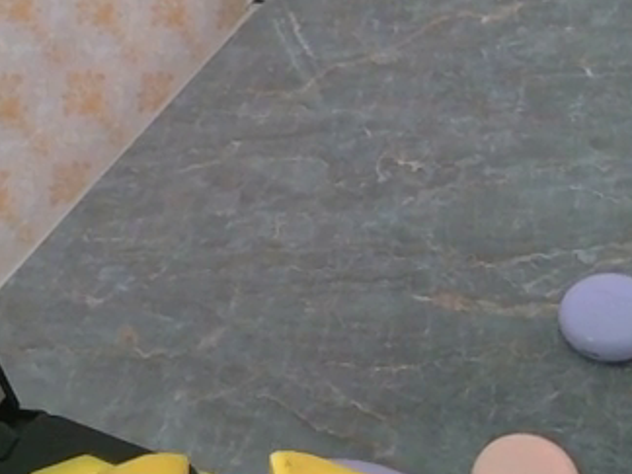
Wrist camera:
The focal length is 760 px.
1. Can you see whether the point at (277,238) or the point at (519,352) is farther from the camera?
The more distant is the point at (277,238).
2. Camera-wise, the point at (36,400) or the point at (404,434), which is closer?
It looks like the point at (404,434) is nearer.
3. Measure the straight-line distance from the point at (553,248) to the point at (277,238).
About 19.4 centimeters apart.
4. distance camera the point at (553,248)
Approximately 47.4 centimeters.
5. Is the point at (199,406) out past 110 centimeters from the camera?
no
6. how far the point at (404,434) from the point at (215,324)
It's about 16.5 centimeters.
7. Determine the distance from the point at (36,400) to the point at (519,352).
Just about 34.5 centimeters.
